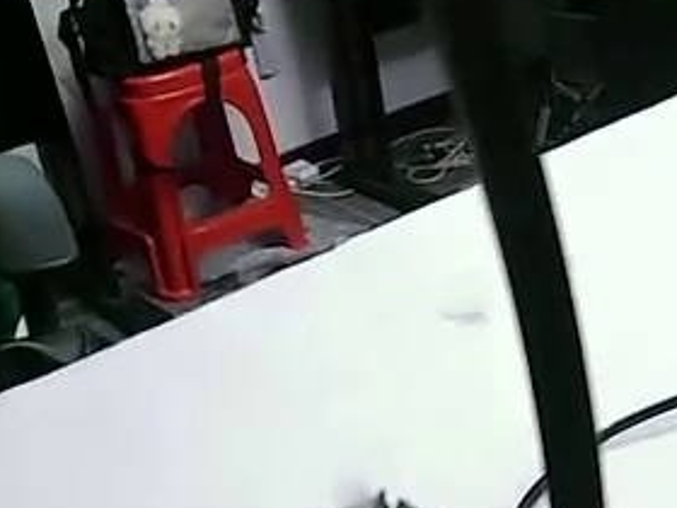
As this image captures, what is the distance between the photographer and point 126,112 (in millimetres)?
2132

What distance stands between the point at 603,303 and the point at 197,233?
5.630ft

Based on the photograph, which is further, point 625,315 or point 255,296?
point 255,296

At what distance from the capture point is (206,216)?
225.4 cm

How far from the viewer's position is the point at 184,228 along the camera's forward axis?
217.0 cm

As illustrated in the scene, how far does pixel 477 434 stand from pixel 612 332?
8.9 centimetres

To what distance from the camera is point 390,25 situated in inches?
102.29

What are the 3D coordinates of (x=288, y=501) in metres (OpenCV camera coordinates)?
(-0.019, 0.096, 0.425)

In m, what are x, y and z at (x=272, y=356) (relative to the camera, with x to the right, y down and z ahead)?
(-0.031, 0.049, 0.520)

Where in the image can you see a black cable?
[518, 216]

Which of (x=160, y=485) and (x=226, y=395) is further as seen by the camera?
(x=226, y=395)

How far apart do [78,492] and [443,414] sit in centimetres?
15.2

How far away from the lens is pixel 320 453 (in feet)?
1.465

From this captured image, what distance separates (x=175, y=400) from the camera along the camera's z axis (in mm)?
504

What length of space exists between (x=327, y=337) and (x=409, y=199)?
1858 mm

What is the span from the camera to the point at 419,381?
479mm

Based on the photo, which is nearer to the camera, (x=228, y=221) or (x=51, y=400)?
(x=51, y=400)

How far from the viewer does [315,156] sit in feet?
8.929
